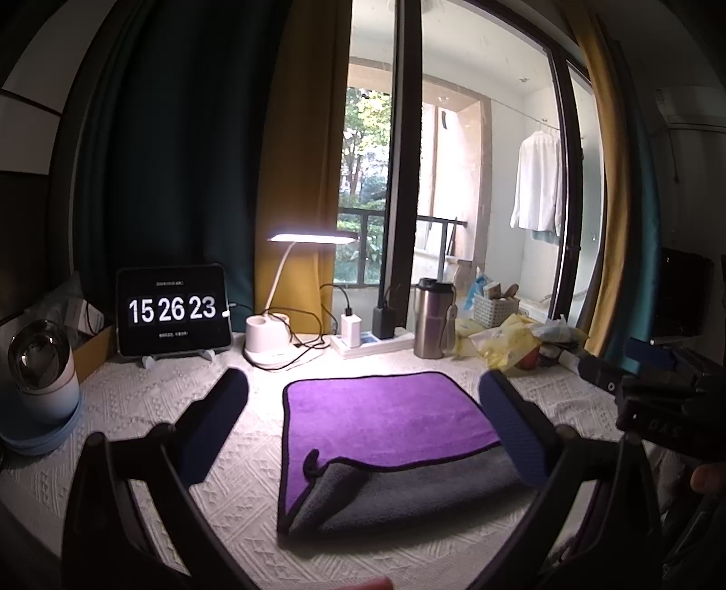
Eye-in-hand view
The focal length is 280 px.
Q: depth of pixel (411, 513)
[A] 11.3 in
[B] 7.7 in
A: [B]
Q: Distance from camera: which is greater, pixel (337, 380) or pixel (253, 233)?
[A] pixel (337, 380)
[B] pixel (253, 233)
A: [B]
Q: Depth-wise, how much farther is pixel (455, 158) than pixel (410, 400)?
[A] 78.8 in
[B] 38.2 in
A: [A]
Q: distance from camera to pixel (380, 370)?
[A] 39.3 in
[B] 20.6 in
[C] 75.0 in
[D] 143.2 in
A: [B]
Q: How far off is pixel (474, 479) from whoever took this picture?
[A] 4.6 in
[B] 9.3 in
[C] 18.9 in
A: [B]
